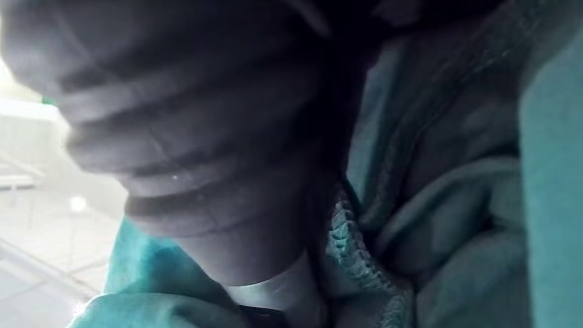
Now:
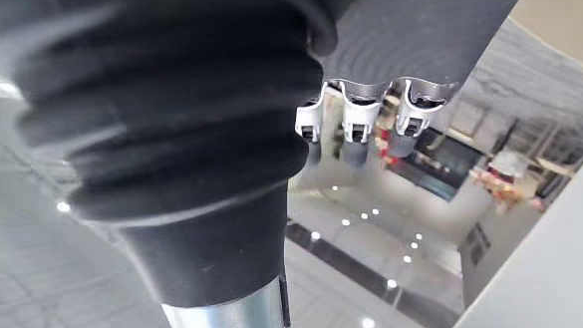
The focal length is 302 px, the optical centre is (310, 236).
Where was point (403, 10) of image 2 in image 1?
moved
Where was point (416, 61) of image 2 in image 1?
moved
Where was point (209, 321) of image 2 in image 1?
moved
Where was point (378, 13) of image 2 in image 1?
moved
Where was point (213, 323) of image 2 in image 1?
moved
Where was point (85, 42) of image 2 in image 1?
on the gripper
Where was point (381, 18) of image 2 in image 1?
moved
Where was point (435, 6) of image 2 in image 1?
moved
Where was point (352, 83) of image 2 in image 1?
moved
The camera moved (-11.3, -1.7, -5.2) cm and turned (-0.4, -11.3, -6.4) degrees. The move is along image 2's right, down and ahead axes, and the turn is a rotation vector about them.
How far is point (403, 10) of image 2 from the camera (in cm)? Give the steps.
Match in image 1: it moved, so can't triangulate
Estimated depth ≈ 7.6 cm
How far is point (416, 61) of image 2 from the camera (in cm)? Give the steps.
Match in image 1: it moved, so can't triangulate
Estimated depth ≈ 9.9 cm
